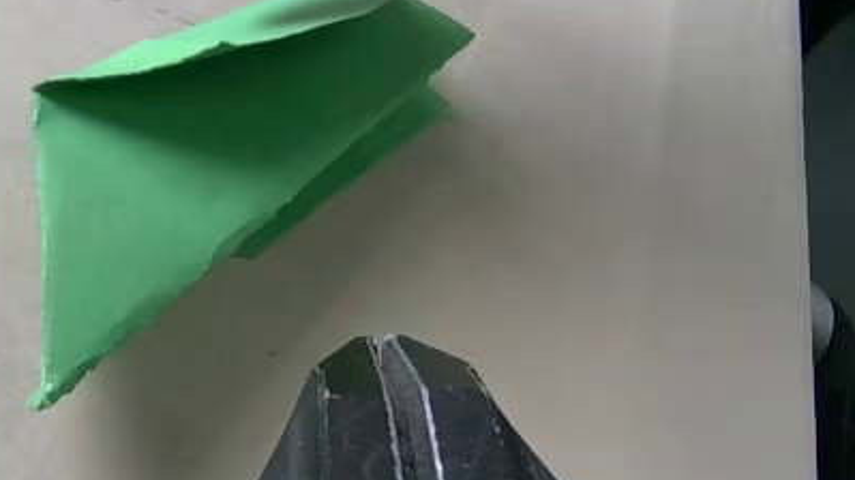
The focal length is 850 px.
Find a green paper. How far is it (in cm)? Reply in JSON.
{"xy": [198, 142], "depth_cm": 16.6}
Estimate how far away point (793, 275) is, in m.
0.237
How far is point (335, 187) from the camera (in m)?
0.194
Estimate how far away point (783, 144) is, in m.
0.257
